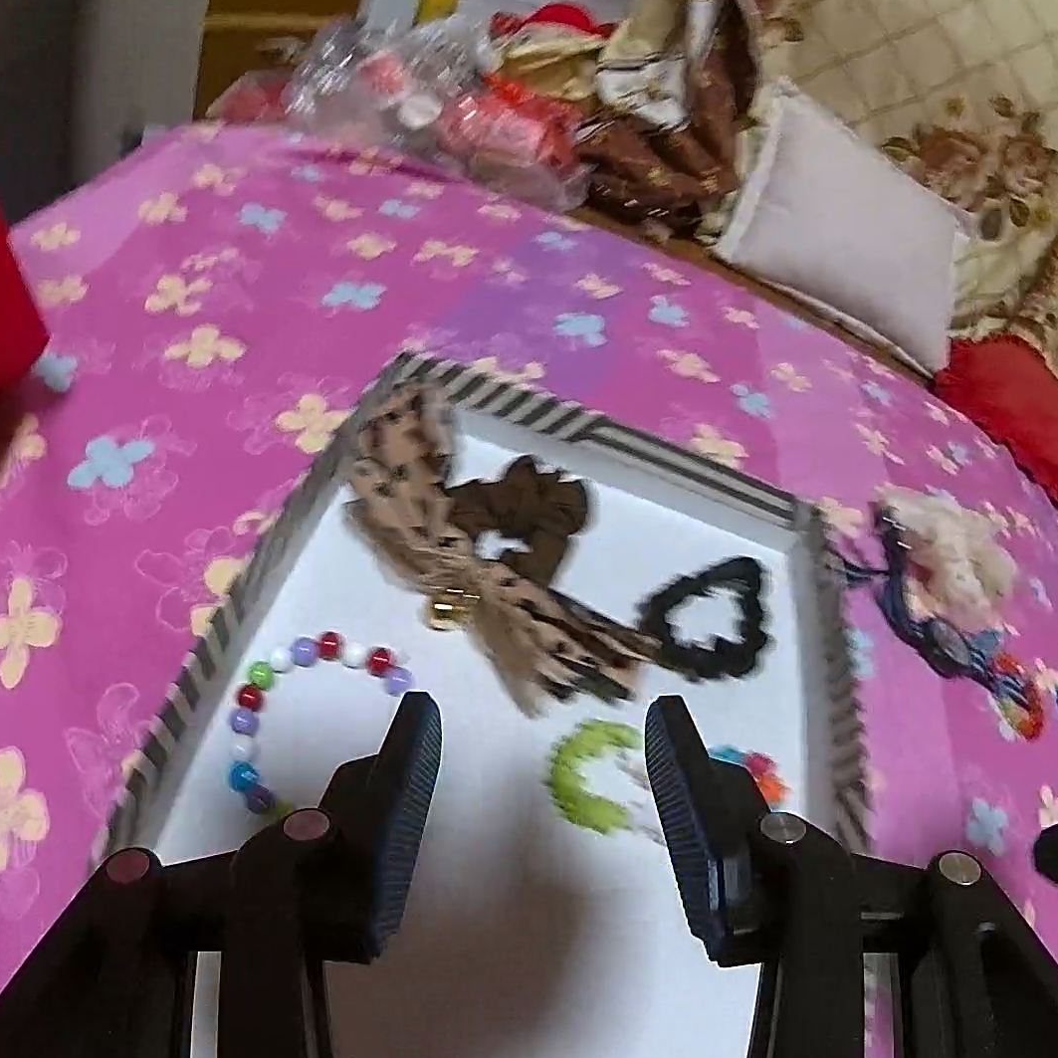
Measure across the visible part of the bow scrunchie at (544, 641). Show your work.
True size: about 13.9 cm
Edge pixels: (365, 420), (603, 697)
Size in the image = sqrt((603 - 365)^2 + (697 - 420)^2) = 365 px
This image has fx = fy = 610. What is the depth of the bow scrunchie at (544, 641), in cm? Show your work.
Depth = focal length * true size / size in the image = 610 * 13.9 / 365 = 23.2 cm
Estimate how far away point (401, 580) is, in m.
0.231
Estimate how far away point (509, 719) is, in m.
0.210
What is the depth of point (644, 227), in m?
0.706
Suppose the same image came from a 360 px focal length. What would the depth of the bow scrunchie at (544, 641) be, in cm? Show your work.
Depth = focal length * true size / size in the image = 360 * 13.9 / 365 = 13.7 cm
